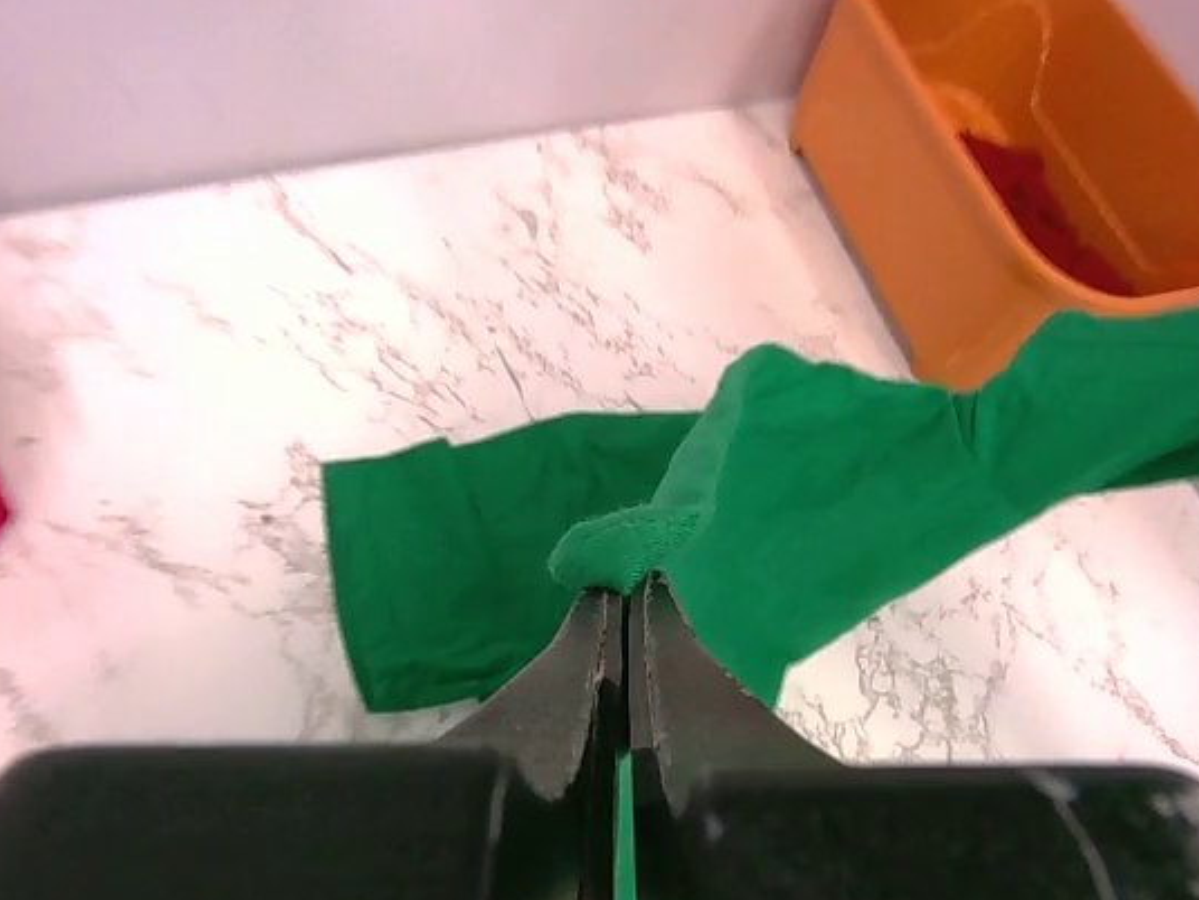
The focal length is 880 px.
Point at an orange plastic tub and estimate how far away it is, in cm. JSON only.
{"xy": [994, 41], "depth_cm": 81.8}
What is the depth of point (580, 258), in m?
0.682
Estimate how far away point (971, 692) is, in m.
0.600
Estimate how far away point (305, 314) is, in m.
0.598
